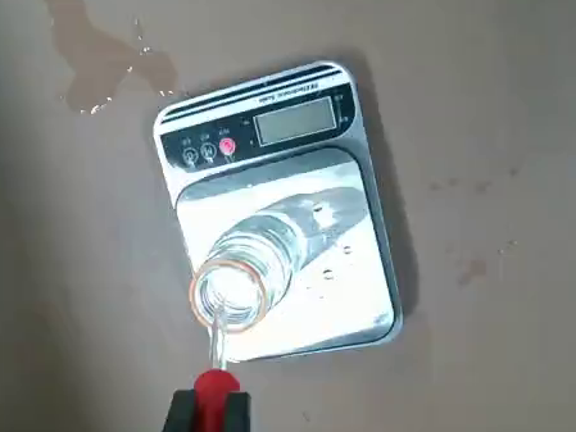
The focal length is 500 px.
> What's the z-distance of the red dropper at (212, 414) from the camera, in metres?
0.138
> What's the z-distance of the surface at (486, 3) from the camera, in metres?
0.334
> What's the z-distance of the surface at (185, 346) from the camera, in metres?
0.416
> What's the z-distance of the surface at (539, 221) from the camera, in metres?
0.356
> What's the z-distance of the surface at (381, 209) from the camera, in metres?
0.351
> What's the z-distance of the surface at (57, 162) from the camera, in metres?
0.400
